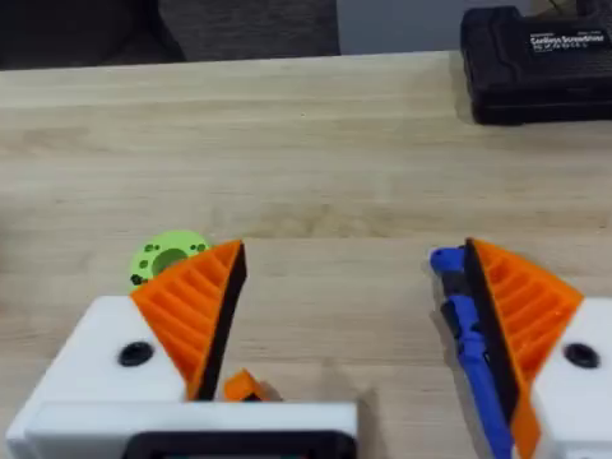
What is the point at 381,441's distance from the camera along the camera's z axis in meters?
0.390

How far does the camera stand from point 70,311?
1.672 feet

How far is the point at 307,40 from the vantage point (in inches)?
84.61

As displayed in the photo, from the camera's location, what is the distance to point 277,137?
603 millimetres

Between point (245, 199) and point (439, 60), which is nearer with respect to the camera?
point (245, 199)

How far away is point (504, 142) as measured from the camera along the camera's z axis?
21.21 inches

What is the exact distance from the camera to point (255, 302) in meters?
0.479

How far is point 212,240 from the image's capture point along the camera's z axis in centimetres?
53.1

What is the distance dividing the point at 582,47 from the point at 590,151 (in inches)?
4.88

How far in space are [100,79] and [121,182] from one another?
8.75 inches

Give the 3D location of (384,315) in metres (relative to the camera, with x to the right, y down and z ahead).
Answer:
(0.077, 0.084, 0.449)

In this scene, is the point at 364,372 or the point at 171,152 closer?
the point at 364,372

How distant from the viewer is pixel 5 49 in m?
1.090

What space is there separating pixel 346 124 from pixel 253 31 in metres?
1.865

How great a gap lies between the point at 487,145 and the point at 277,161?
0.839 ft

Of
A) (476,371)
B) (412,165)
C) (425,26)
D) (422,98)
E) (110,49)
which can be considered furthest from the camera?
(425,26)

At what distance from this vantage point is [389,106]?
23.65 inches

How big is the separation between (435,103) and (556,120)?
0.487 feet

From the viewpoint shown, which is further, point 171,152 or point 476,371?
point 171,152

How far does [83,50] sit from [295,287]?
1045mm

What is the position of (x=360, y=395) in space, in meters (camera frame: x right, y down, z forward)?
(0.048, 0.148, 0.413)

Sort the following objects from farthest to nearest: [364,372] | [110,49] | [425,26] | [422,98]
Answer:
1. [425,26]
2. [110,49]
3. [422,98]
4. [364,372]

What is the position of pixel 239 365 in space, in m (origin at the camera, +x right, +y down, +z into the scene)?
(-0.062, 0.128, 0.448)
